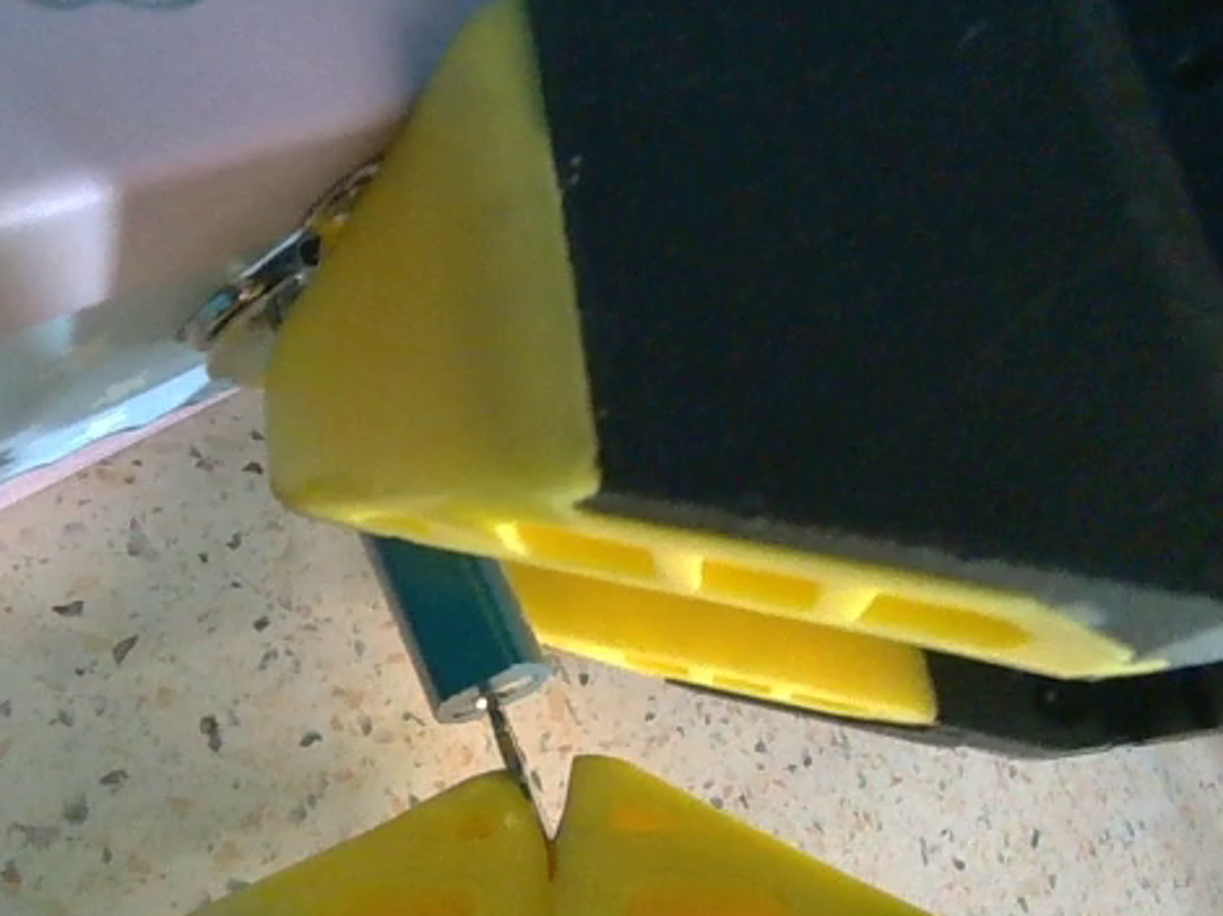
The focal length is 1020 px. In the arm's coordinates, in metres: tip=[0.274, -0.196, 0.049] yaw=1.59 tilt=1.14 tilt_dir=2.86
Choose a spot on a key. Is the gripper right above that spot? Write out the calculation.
Key: pixel (519, 768)
Spot straight below the gripper: (554, 833)
Error right in the picture ≈ -0.006 m
Error up in the picture ≈ 0.004 m
Picture right, in the arm's axes = (cos(yaw), sin(yaw)) = (cos(1.59), sin(1.59)) = (-0.019, 1.000)
Picture up, in the arm's axes = (-sin(yaw), cos(yaw)) = (-1.000, -0.019)
Move = error right · picture right + error up · picture up = -0.006 · (-0.019, 1.000) + 0.004 · (-1.000, -0.019) = (-0.004, -0.006) m
New position = tip + move = (0.274, -0.196) + (-0.004, -0.006) = (0.270, -0.202) m
Length of the move = √((-0.004)² + (-0.006)²) = 0.007 m
Lined up (within 0.02 m)? 0.007 < 0.02, so yes
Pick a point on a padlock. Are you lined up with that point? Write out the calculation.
Padlock: pixel (448, 623)
Spot straight below the gripper: (554, 833)
Error right in the picture ≈ -0.013 m
Error up in the picture ≈ 0.016 m
Picture right, in the arm's axes = (cos(yaw), sin(yaw)) = (cos(1.59), sin(1.59)) = (-0.019, 1.000)
Picture up, in the arm's axes = (-sin(yaw), cos(yaw)) = (-1.000, -0.019)
Move = error right · picture right + error up · picture up = -0.013 · (-0.019, 1.000) + 0.016 · (-1.000, -0.019) = (-0.016, -0.013) m
New position = tip + move = (0.274, -0.196) + (-0.016, -0.013) = (0.258, -0.209) m
Length of the move = √((-0.016)² + (-0.013)²) = 0.021 m
Lined up (within 0.02 m)? 0.021 ≥ 0.02, so no
